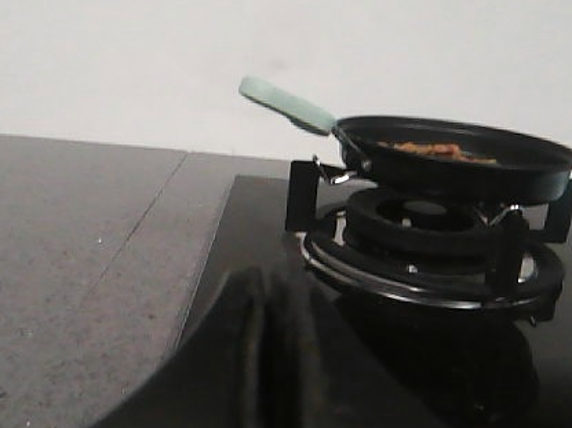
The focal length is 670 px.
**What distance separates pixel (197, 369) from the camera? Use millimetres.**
Its depth is about 84 millimetres.

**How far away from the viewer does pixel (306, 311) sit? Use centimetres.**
Maybe 10.4 centimetres.

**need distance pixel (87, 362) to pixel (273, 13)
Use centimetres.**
approx 47.7 centimetres

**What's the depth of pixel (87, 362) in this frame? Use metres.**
Somewhere near 0.326 metres.

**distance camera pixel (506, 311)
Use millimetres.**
415 millimetres or so.

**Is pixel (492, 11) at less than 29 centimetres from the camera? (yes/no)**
No

